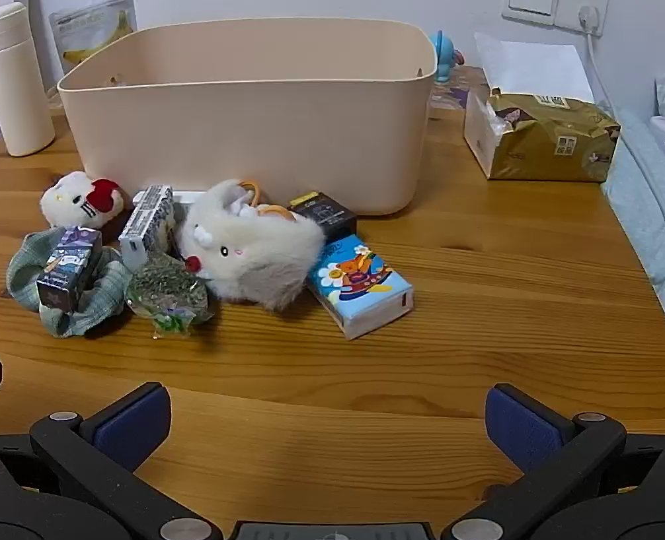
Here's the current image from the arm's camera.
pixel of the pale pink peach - Not in view
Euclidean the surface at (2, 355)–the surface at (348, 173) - 27 cm
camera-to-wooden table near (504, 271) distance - 34 cm
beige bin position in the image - (246, 125)
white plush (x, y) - (254, 245)
